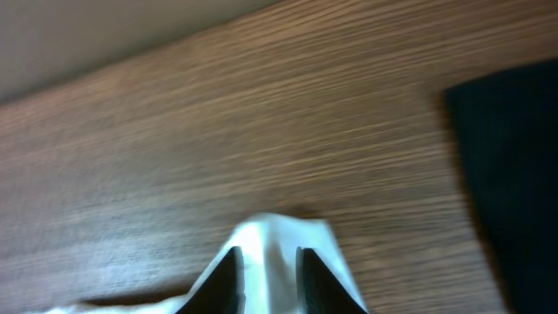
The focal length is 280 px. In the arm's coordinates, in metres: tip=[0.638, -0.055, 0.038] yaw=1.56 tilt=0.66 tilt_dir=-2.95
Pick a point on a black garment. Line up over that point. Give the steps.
Black garment: at (502, 105)
Where the gripper would land: (288, 248)
Offset right in the image ≈ 0.100 m
Offset up in the image ≈ 0.065 m
Image right, in the arm's axes = (cos(yaw), sin(yaw)) = (cos(1.56), sin(1.56)) = (0.011, 1.000)
Image up, in the arm's axes = (-sin(yaw), cos(yaw)) = (-1.000, 0.011)
Move = offset right × image right + offset up × image up = 0.100 × (0.011, 1.000) + 0.065 × (-1.000, 0.011) = (-0.064, 0.101) m
New position = tip + move = (0.638, -0.055) + (-0.064, 0.101) = (0.574, 0.046) m
Distance to move = √((-0.064)² + 0.101²) = 0.120 m
Lined up before moving (within 0.02 m)? 0.120 ≥ 0.02, so no
